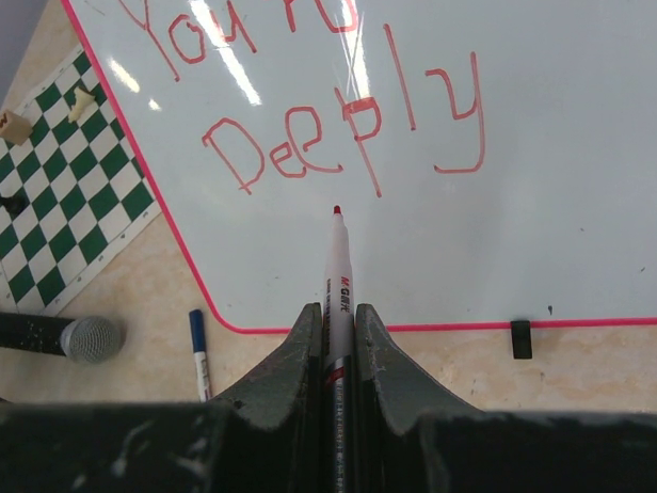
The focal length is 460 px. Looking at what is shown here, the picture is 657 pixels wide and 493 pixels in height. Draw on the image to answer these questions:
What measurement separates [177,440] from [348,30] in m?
0.258

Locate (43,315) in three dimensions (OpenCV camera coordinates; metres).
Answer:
(-0.331, 0.080, 0.552)

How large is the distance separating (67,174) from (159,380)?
1.013ft

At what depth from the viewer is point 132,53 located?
0.995 ft

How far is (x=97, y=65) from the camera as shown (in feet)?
1.040

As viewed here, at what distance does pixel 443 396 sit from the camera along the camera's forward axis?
0.248ft

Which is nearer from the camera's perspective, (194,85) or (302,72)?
(302,72)

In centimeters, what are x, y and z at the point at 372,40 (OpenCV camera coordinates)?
(2.4, -11.3, 25.1)

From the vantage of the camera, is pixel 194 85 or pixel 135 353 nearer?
pixel 194 85

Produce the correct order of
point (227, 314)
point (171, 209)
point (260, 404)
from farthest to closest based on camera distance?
point (227, 314)
point (171, 209)
point (260, 404)

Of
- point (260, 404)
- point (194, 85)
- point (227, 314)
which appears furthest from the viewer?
point (227, 314)

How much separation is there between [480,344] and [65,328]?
1.294 feet

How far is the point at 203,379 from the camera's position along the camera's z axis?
43.3cm

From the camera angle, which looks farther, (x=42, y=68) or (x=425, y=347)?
(x=42, y=68)

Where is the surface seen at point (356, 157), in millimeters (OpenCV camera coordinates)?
(18, -56, 292)

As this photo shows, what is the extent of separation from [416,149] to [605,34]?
0.112 m

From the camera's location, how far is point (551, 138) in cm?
25.1

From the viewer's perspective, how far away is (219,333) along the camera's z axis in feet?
1.473

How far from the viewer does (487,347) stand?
348 mm

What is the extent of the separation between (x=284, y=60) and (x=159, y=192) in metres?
0.150

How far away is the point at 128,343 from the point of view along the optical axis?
1.611ft

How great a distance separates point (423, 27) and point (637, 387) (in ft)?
0.901

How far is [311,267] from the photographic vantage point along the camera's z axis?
0.351 m
